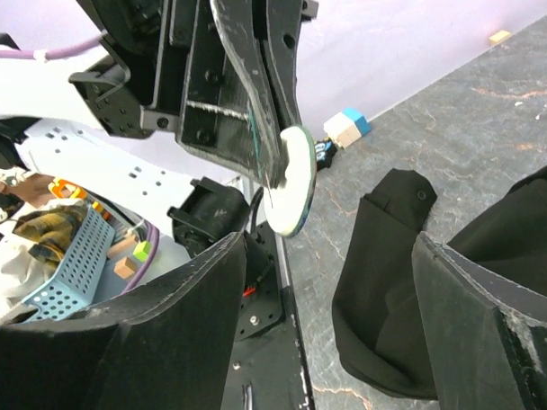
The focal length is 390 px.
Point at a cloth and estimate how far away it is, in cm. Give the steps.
Pixel: (47, 227)
Edge pixels: (31, 255), (58, 206)
Apparent size = √((58 − 31)² + (255 − 206)²) = 56 px
True size ≈ 10.0 cm
Depth = focal length × true size / apparent size = 390 × 10.0 / 56 = 69.6 cm
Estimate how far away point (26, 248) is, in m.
0.679
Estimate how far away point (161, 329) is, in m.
0.075
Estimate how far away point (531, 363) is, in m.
0.061
